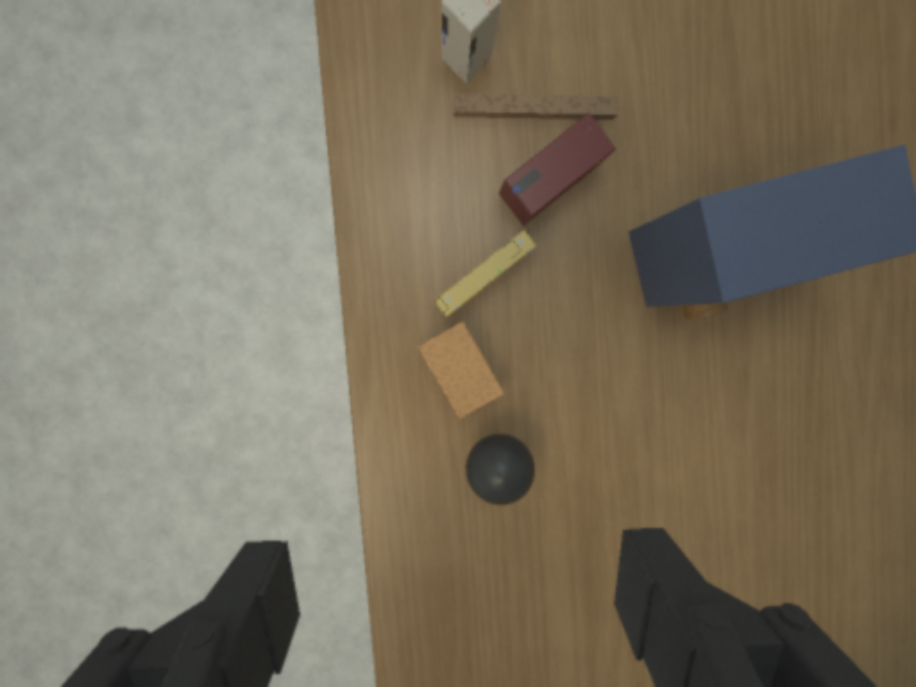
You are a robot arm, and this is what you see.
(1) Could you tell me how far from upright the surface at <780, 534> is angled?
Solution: 90°
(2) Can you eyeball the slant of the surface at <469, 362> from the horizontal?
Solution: 0°
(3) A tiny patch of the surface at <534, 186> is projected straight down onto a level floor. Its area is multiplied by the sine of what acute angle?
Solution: 90°
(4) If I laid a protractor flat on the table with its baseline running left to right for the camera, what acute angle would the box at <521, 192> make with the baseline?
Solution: 39°
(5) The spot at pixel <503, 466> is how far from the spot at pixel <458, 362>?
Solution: 3 inches
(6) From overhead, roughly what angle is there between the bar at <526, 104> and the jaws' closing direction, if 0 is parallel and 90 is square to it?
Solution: 2°
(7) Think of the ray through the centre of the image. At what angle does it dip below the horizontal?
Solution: 86°
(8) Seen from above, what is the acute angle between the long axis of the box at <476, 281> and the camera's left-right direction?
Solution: 38°
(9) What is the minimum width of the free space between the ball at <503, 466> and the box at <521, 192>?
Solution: 5 inches
